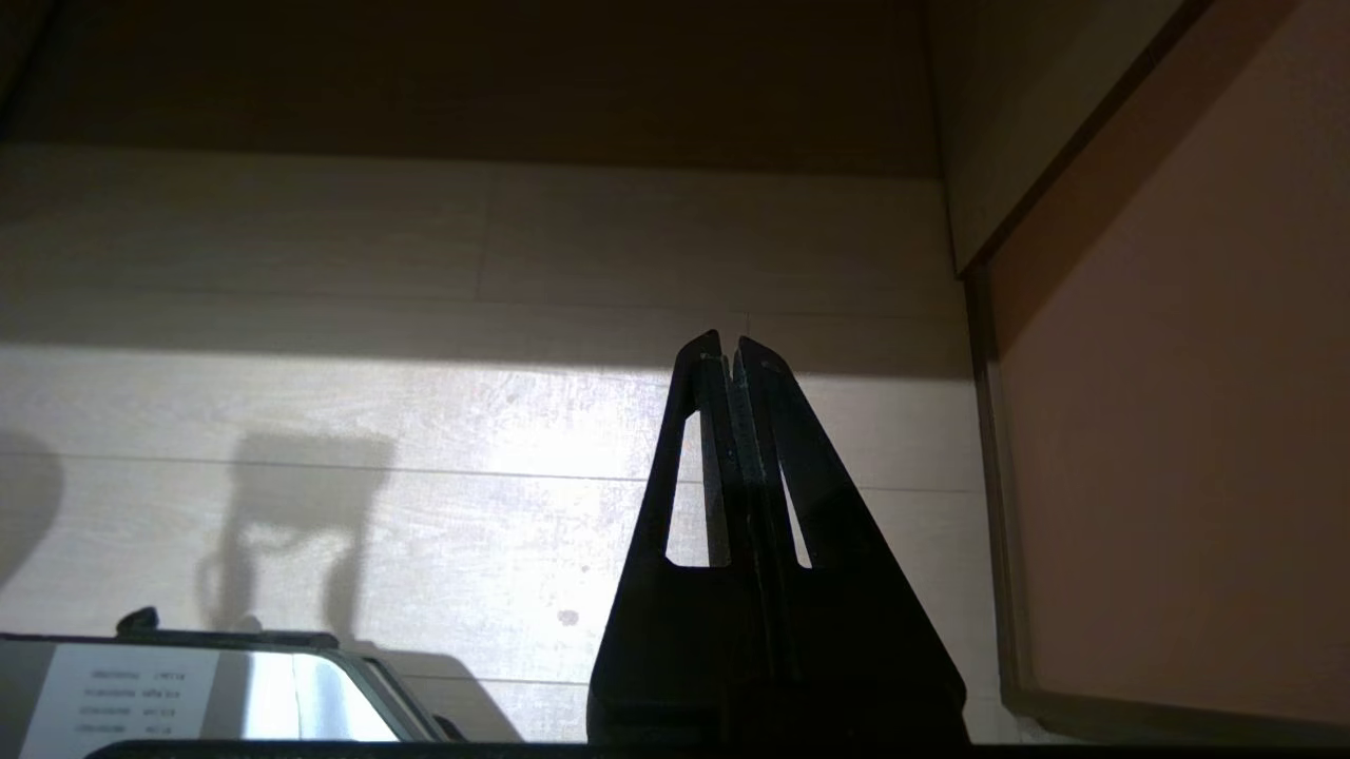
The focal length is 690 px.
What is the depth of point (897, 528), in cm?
68.9
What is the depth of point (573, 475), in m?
0.703
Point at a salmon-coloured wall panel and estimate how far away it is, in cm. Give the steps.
Location: (1171, 444)
Edges: (1165, 58), (1165, 704)
Size in pixels = 704 - 58 = 646 px
Actual size: about 44.6 cm
Depth = focal length * actual size / size in pixels = 690 * 44.6 / 646 = 47.6 cm
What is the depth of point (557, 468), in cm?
70.6
